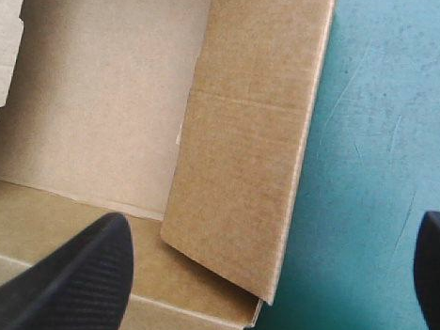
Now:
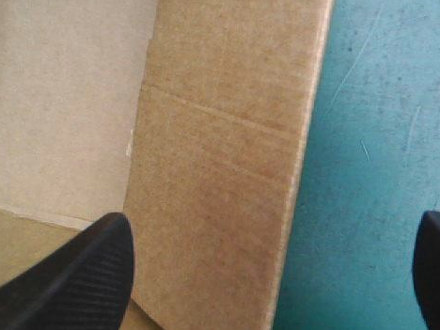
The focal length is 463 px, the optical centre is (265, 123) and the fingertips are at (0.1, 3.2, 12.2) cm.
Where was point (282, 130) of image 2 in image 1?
[295, 108]
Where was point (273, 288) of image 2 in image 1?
[286, 216]
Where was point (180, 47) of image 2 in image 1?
[222, 60]
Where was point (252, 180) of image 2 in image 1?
[272, 145]
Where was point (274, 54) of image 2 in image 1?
[290, 58]
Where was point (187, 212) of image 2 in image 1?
[223, 176]
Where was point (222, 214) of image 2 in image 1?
[250, 173]
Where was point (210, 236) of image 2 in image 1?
[240, 189]
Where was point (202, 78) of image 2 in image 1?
[237, 80]
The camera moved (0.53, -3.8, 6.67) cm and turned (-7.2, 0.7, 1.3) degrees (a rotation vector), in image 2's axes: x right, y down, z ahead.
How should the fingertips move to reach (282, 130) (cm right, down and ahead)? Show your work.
In image 1: (295, 108)
Lens distortion: small
Corrected for the turn = (295, 108) rotated by (7.2, -0.7, -1.3) degrees = (289, 49)
Disparity in y = 49 - 130 = -81 px
Pixels from centre = 49 - 123 = -74 px
Depth = (focal length × move down - pixels from centre × move ahead) / disparity = (463 × (-3.8) - (-74) × 6.67) / (-81) = (-1759.4 - (-493.58)) / (-81) = -1265.82 / (-81) = 15.6 cm
Right of the camera = (x - centre x) × depth / focal length = (282 - 265) × 15.6 / 463 = 0.6 cm
Down from the camera = (y - centre y) × depth / focal length = (130 - 123) × 15.6 / 463 = 0.2 cm
Offset = (right, down, depth) - fingertips = (0.6, 0.2, 15.6) - (0.1, 3.2, 12.2) = (0.5, -3.0, 3.4) cm
If I closed now, would that point be between the fingertips? no
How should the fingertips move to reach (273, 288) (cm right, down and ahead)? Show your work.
In image 1: (286, 216)
Lens distortion: small
Corrected for the turn = (286, 216) rotated by (7.2, -0.7, -1.3) degrees = (281, 156)
Disparity in y = 156 - 288 = -132 px
Pixels from centre = 156 - 123 = 33 px
Depth = (focal length × move down - pixels from centre × move ahead) / disparity = (463 × (-3.8) - 33 × 6.67) / (-132) = (-1759.4 - 220.11) / (-132) = -1979.51 / (-132) = 15.0 cm
Right of the camera = (x - centre x) × depth / focal length = (273 - 265) × 15.0 / 463 = 0.3 cm
Down from the camera = (y - centre y) × depth / focal length = (288 - 123) × 15.0 / 463 = 5.3 cm
Offset = (right, down, depth) - fingertips = (0.3, 5.3, 15.0) - (0.1, 3.2, 12.2) = (0.2, 2.1, 2.8) cm
If I closed now, would that point be between the fingertips? no
